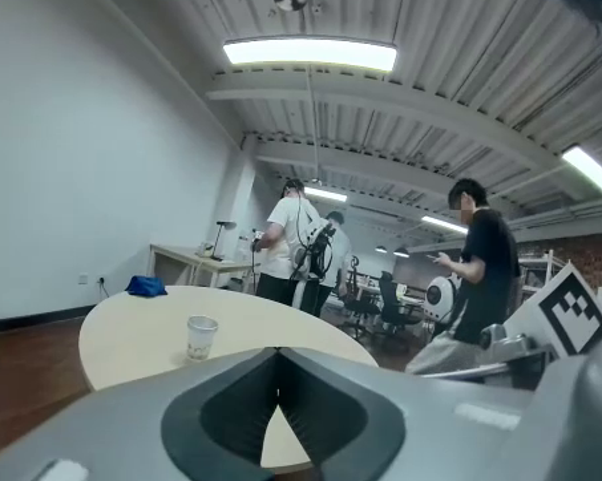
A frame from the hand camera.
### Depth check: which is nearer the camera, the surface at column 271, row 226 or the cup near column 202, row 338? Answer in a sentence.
From the camera's viewpoint, the closer of the surface at column 271, row 226 and the cup near column 202, row 338 is the cup near column 202, row 338.

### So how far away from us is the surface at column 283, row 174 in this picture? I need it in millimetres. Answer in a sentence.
From the lens, the surface at column 283, row 174 is about 4716 mm away.

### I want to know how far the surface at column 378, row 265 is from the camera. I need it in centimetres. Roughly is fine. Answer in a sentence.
In this image, the depth of the surface at column 378, row 265 is roughly 463 cm.

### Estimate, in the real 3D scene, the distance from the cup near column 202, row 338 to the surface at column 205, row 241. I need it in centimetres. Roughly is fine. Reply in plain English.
Straight-line distance, the cup near column 202, row 338 to the surface at column 205, row 241: 281 cm.

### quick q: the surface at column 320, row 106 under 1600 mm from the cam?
no

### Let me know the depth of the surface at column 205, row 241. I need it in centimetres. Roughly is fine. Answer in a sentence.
Looking through the camera, the surface at column 205, row 241 is about 288 cm away.

